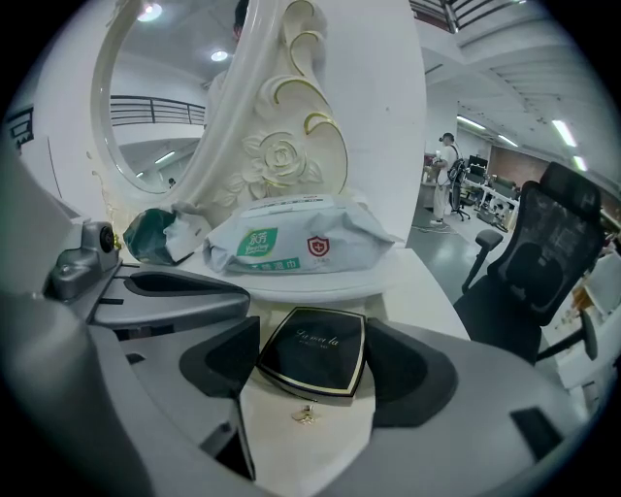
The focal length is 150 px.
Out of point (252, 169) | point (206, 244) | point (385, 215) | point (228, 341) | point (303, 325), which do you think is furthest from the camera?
point (385, 215)

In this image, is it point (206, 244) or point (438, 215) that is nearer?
point (206, 244)

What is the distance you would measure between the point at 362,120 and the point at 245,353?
0.972ft

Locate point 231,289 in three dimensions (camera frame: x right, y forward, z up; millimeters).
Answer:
(-64, 106, -33)

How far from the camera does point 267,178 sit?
169 millimetres

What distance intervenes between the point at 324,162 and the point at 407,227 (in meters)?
0.21

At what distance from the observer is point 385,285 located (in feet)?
0.40

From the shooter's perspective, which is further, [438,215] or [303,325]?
[438,215]

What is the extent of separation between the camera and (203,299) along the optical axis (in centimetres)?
7.9

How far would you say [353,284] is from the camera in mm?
123

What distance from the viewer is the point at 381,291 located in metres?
0.12

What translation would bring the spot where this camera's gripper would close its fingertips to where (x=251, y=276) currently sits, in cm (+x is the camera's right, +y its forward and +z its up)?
(-5.3, 3.1, 2.5)

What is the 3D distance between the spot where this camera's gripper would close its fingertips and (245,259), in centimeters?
6.5

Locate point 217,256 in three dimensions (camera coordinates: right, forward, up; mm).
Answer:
(-89, 125, -8)

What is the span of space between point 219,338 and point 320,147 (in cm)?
21.1

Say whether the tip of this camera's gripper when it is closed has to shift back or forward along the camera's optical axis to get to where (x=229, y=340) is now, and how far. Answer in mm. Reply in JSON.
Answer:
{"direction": "back", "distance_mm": 38}

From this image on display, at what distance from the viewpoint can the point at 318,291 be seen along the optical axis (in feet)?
0.40

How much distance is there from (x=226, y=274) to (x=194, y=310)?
81 millimetres

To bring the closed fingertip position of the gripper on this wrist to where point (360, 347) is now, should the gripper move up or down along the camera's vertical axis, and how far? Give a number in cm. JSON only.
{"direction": "down", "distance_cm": 2.1}

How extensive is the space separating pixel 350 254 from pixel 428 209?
3318 mm

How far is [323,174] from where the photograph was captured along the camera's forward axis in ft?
0.60

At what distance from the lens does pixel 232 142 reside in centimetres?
15.2

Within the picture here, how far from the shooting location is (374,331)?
3.48 inches

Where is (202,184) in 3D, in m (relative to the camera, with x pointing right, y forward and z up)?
(-0.165, 0.180, 0.095)

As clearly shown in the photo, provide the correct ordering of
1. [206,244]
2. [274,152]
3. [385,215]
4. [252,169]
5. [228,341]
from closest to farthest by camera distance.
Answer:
[228,341]
[206,244]
[274,152]
[252,169]
[385,215]

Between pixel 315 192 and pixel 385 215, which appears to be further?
pixel 385 215

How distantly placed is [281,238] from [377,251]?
0.270ft
